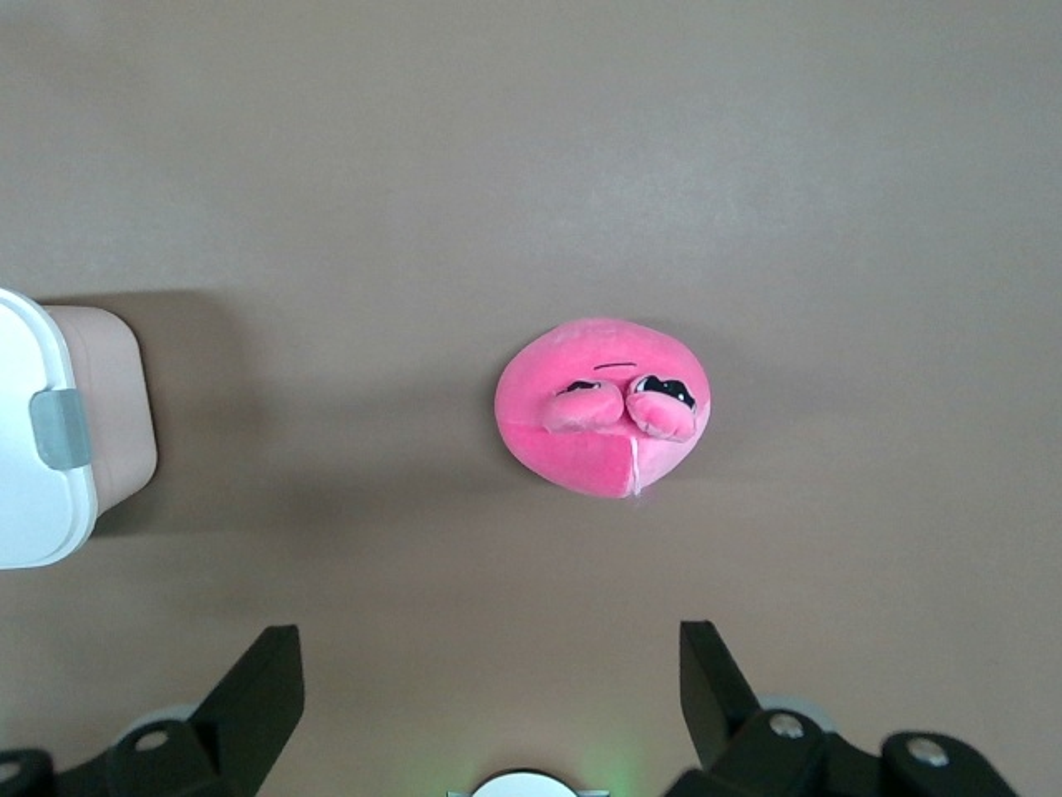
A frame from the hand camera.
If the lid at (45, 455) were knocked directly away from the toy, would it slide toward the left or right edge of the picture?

Left.

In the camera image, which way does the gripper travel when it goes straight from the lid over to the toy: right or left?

Right.

